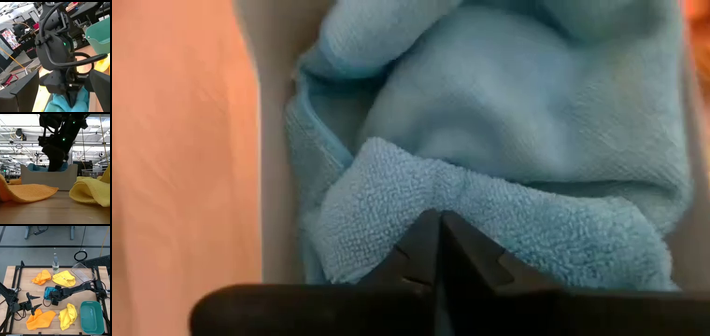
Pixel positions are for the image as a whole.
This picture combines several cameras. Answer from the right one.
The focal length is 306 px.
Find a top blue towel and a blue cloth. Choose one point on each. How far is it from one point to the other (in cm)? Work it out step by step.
Top blue towel: at (420, 190), depth ≈ 10.5 cm
Blue cloth: at (504, 140), depth ≈ 11.0 cm
Gap across the image ≈ 3.5 cm
Depth gap = 11.0 - 10.5 = 0.5 cm
Straight-line distance = sqrt(gap across the image^2 + depth gap^2) = sqrt(3.5^2 + 0.5^2) = 3.5 cm
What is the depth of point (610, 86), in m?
0.113
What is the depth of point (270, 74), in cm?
13.1
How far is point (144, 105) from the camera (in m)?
0.134
